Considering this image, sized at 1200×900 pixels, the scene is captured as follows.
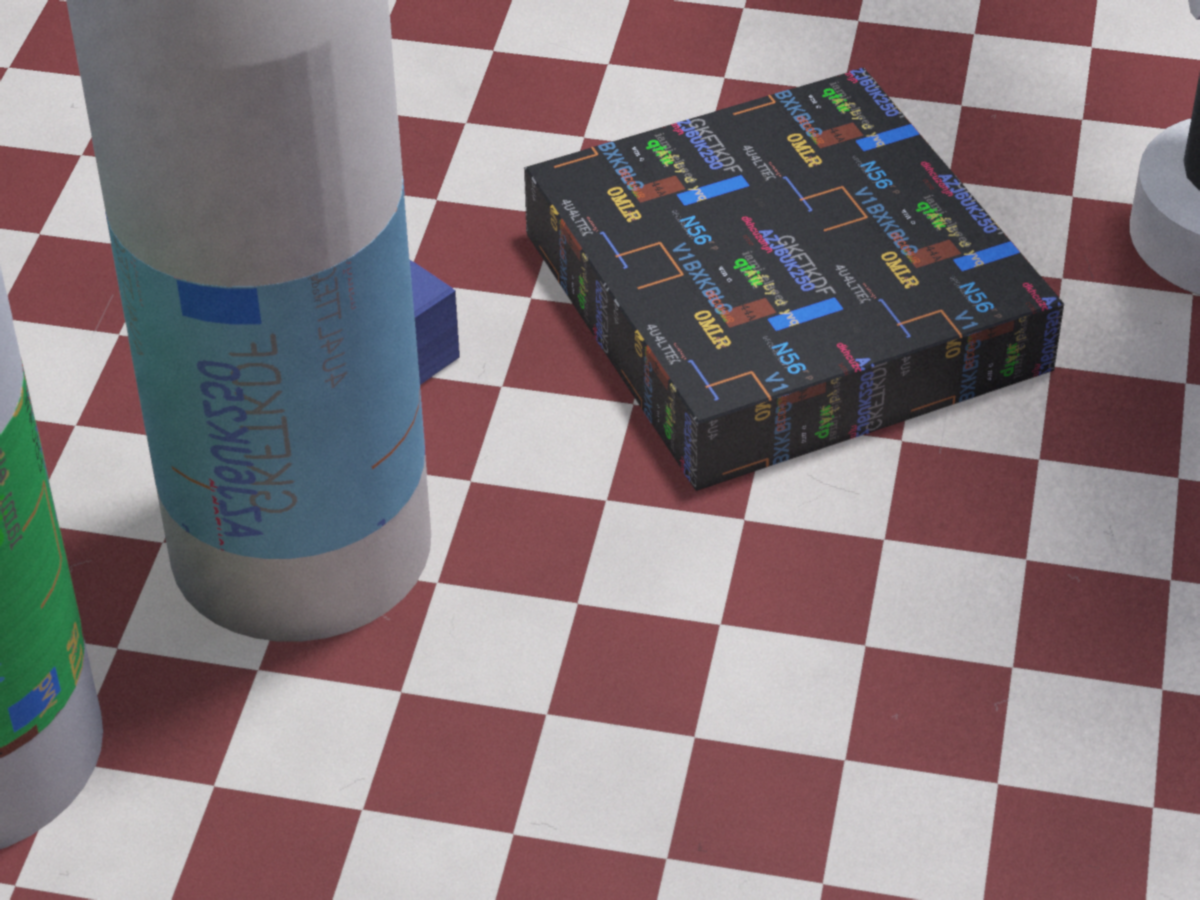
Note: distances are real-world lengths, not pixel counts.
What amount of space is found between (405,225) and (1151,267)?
1.054 feet

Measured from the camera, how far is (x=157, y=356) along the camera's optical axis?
2.645ft

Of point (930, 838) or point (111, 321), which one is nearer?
point (930, 838)

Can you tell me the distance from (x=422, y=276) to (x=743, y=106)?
0.15 m

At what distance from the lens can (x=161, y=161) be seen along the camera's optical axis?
0.74m

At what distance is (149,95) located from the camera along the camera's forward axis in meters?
0.73

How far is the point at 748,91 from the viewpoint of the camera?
42.56 inches

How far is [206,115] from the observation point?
727mm

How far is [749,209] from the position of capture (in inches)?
38.51

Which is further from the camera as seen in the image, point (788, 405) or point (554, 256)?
point (554, 256)

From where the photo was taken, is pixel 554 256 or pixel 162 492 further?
pixel 554 256

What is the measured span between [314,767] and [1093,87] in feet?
1.45

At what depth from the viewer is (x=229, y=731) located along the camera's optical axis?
856 millimetres

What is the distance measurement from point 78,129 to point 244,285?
326 mm

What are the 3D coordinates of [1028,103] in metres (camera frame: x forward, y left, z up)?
(1.074, -0.170, 0.137)

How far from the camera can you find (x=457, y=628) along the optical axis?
0.89 m

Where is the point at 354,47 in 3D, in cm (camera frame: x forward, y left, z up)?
(73.5, 6.7, 10.9)
